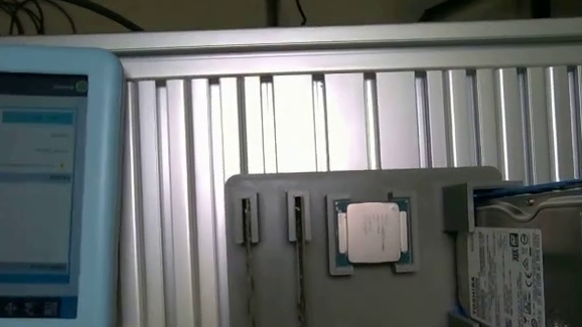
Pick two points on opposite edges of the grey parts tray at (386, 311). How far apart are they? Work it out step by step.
True span ≈ 17.4 cm
Edges: (221, 310), (455, 301)
Span in pixels = √((455 − 221)² + (310 − 301)²) = 234 px
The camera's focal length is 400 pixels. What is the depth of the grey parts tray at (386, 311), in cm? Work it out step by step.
Depth = focal length × true span / span in pixels = 400 × 17.4 / 234 = 29.7 cm
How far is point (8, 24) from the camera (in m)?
1.106
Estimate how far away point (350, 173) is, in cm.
29.5
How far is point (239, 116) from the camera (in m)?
0.302
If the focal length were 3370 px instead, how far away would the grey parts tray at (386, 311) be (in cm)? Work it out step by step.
Depth = focal length × true span / span in pixels = 3370 × 17.4 / 234 = 250.6 cm
